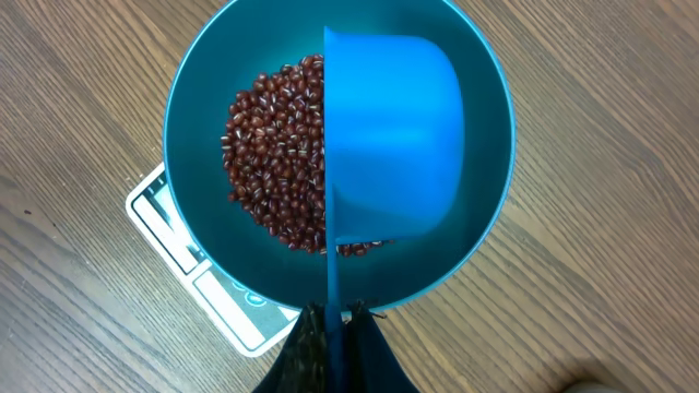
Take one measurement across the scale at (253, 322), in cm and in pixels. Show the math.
Actual size ≈ 15.3 cm
Edges: (137, 188), (277, 342)
Size in the image = √((277 - 137)² + (342 - 188)²) = 208 px
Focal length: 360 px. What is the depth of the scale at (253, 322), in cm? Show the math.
Distance from the camera = focal length · actual size / size in the image = 360 · 15.3 / 208 = 26.5 cm
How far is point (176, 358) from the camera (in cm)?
27.4
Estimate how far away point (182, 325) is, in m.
0.27
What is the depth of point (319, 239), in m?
0.22
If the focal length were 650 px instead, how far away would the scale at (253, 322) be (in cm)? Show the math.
Distance from the camera = focal length · actual size / size in the image = 650 · 15.3 / 208 = 47.8 cm
